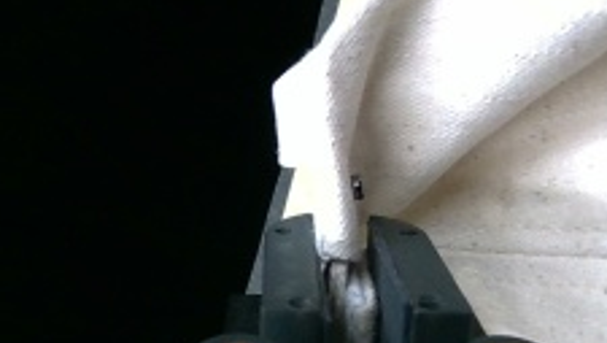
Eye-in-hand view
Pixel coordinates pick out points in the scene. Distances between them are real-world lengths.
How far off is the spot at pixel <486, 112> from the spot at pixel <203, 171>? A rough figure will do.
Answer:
1150 mm
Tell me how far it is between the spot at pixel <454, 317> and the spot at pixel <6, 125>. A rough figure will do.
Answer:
1124 mm
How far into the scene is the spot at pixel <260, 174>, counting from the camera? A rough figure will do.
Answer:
1351 mm
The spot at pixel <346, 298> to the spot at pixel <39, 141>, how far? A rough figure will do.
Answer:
1109 mm
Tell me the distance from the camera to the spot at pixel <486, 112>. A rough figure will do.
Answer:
151 mm
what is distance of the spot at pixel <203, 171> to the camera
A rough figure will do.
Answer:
1271 mm
